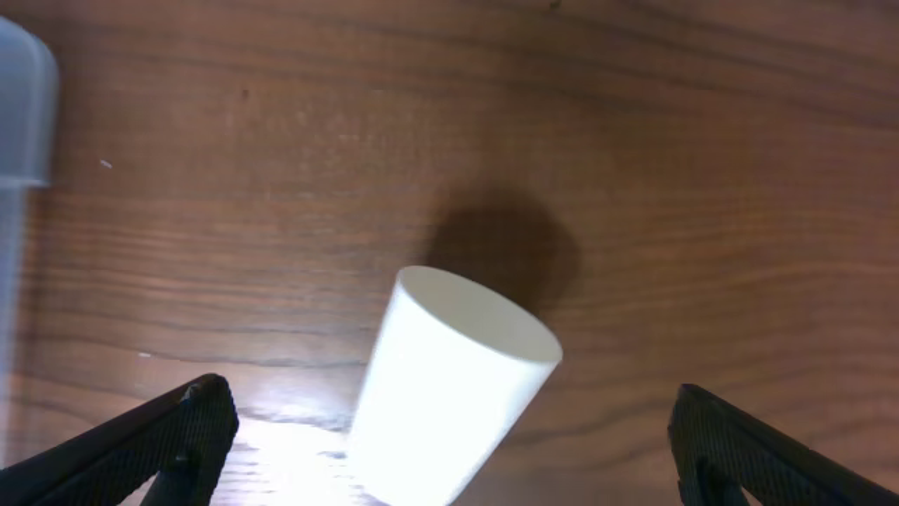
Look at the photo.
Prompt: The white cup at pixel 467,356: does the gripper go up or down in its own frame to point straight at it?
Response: Down.

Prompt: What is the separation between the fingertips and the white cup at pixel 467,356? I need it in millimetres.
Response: About 54mm.

